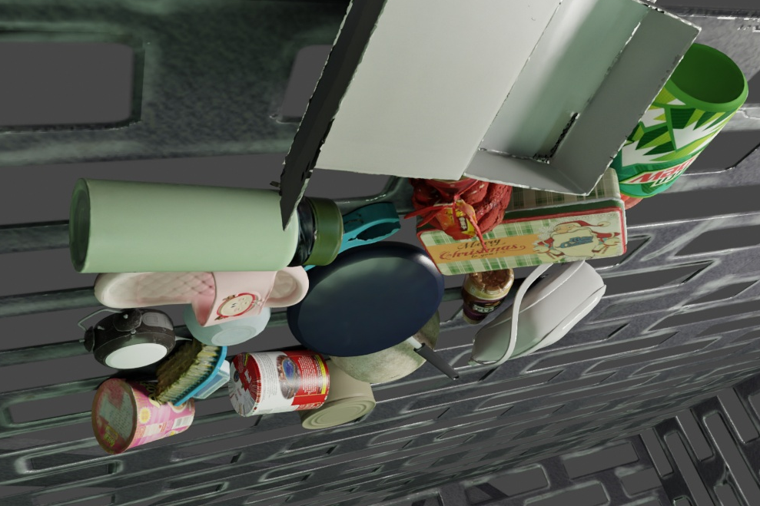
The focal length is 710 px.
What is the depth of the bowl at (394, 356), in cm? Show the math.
Opposite edges: (327, 362), (439, 316)
Real size across the line of sight ≈ 17.7 cm
Size in the image = sqrt((439 - 327)^2 + (362 - 316)^2) = 121 px
Distance from the camera = focal length * real size / size in the image = 710 * 17.7 / 121 = 103.9 cm
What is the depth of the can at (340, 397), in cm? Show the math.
Opposite edges: (337, 366), (305, 428)
Real size across the line of sight ≈ 11.4 cm
Size in the image = sqrt((337 - 305)^2 + (428 - 366)^2) = 70 px
Distance from the camera = focal length * real size / size in the image = 710 * 11.4 / 70 = 115.6 cm
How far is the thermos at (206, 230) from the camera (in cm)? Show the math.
Opposite edges: (69, 225), (344, 225)
Real size across the line of sight ≈ 23.8 cm
Size in the image = 344 - 69 = 275 px
Distance from the camera = focal length * real size / size in the image = 710 * 23.8 / 275 = 61.4 cm
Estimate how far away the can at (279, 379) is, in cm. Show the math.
Opposite edges: (228, 386), (330, 378)
Real size across the line of sight ≈ 14.4 cm
Size in the image = sqrt((330 - 228)^2 + (386 - 378)^2) = 102 px
Distance from the camera = focal length * real size / size in the image = 710 * 14.4 / 102 = 100.2 cm
